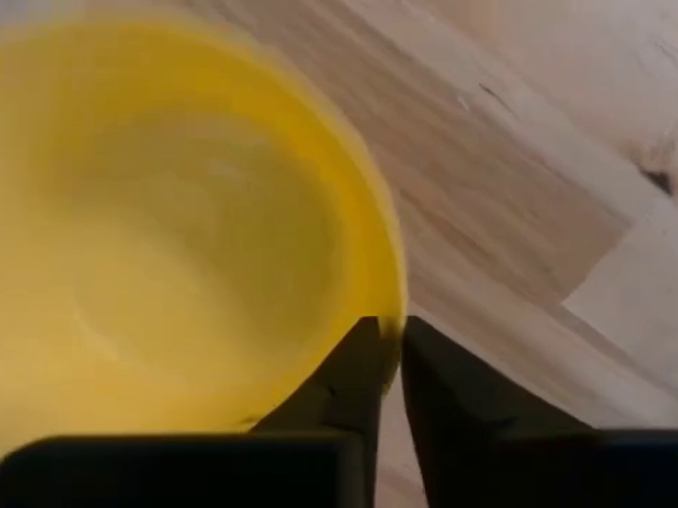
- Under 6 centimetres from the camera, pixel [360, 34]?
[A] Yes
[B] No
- B
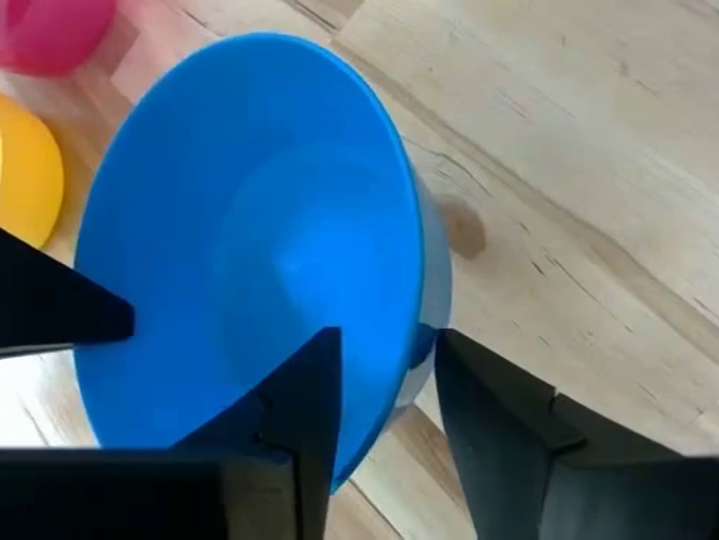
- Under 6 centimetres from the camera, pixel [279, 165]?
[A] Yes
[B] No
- B
